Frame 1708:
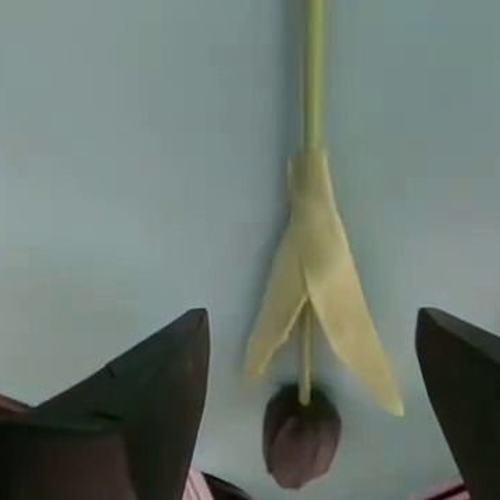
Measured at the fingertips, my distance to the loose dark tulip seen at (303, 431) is five inches.
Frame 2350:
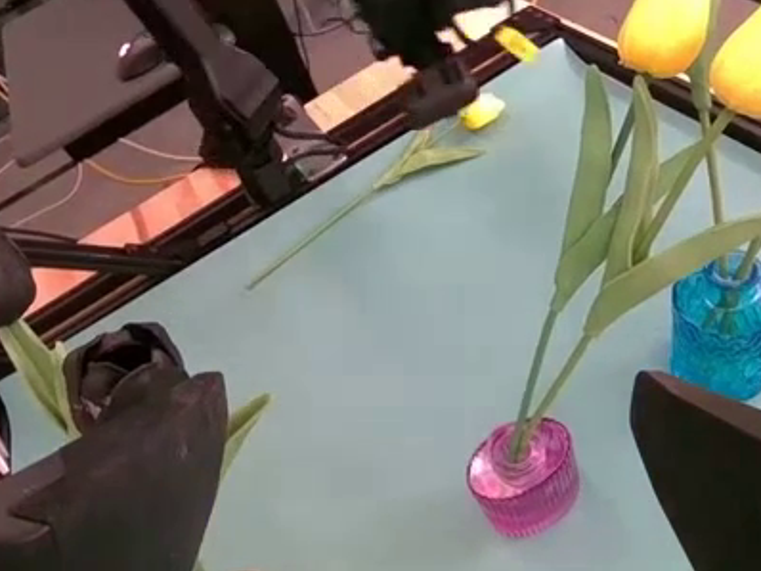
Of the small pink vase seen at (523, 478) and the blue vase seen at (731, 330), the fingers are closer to the small pink vase.
